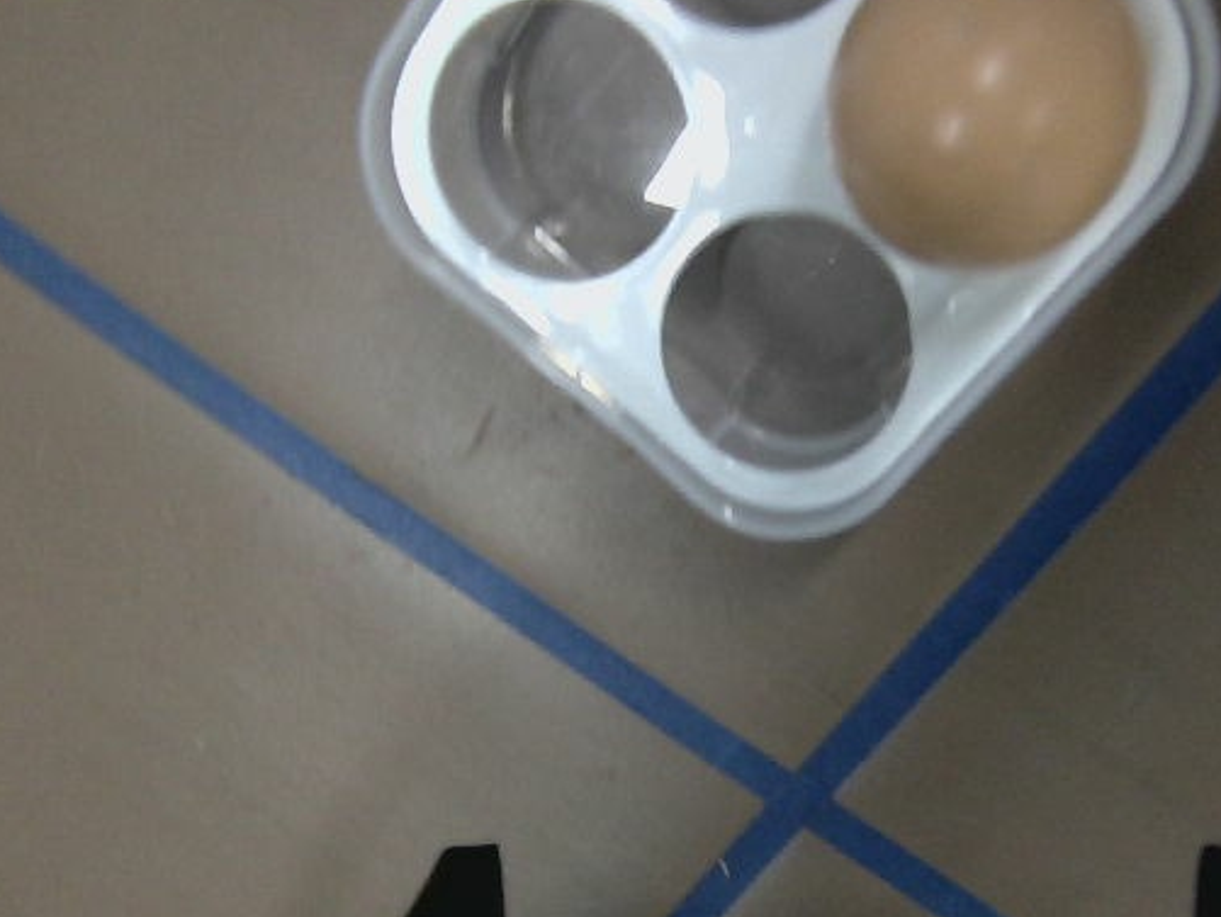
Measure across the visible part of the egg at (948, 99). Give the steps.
Actual span ~ 4.1 cm
Endpoints: (830, 99), (1149, 99)
Span in the image = 1149 - 830 = 319 px
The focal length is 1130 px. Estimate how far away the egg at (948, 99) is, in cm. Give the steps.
Depth = focal length * actual span / span in the image = 1130 * 4.1 / 319 = 14.5 cm
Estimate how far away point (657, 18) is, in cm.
16.5
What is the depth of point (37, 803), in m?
0.287
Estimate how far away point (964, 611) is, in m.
0.229
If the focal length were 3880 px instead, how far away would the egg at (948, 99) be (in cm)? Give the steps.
Depth = focal length * actual span / span in the image = 3880 * 4.1 / 319 = 49.9 cm
